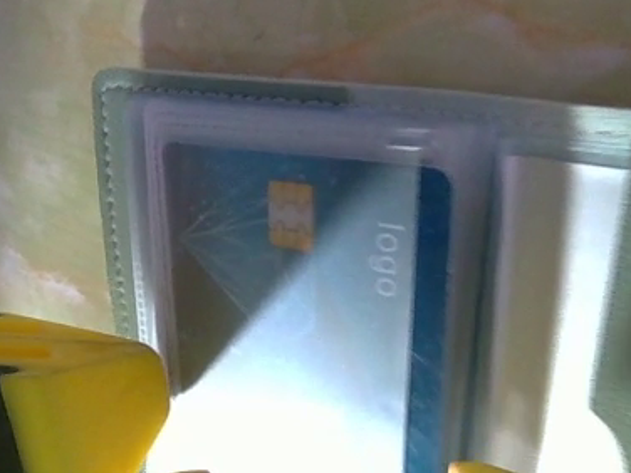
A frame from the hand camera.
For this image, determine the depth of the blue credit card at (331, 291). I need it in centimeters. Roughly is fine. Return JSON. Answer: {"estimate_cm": 10}
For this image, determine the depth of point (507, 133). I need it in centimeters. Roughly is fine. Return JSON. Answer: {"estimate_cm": 9}
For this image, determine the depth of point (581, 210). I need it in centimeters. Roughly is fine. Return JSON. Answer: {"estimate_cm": 9}
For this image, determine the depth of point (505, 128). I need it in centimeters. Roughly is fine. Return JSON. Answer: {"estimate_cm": 9}
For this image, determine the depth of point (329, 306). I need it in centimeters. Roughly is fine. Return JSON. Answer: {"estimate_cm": 10}
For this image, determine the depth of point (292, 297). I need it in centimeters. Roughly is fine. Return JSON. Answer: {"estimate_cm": 11}
